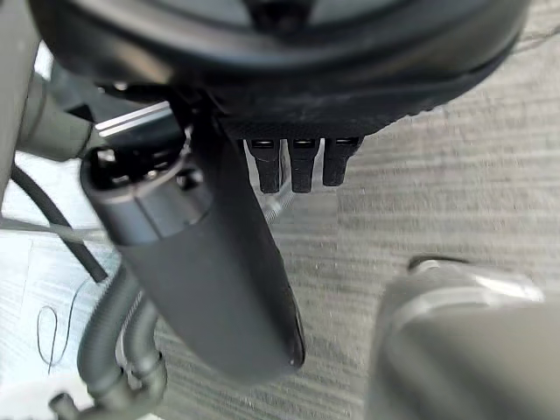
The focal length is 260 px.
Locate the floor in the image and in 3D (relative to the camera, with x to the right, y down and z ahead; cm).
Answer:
(456, 175), at (36.8, -8.3, 56.1)

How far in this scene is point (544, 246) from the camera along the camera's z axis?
47.8 cm

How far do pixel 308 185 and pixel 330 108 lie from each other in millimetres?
110

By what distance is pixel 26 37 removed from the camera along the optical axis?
0.542 feet

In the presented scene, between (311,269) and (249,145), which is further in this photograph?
(311,269)

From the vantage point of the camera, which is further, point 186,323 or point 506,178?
point 506,178

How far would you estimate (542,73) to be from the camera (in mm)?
514

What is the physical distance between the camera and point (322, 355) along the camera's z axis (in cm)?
64.5

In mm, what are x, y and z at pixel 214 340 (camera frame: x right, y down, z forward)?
(-17, 32, 67)

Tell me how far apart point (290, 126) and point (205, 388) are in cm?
91.6

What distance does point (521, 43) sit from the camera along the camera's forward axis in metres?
0.540

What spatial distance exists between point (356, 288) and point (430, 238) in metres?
0.200

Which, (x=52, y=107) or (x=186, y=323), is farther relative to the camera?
(x=52, y=107)

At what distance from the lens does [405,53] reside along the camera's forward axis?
47mm

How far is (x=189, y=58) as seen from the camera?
0.045 m

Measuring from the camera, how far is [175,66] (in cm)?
4.7

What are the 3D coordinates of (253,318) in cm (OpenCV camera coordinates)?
(-0.8, 2.7, 6.7)

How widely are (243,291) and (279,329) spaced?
20 mm
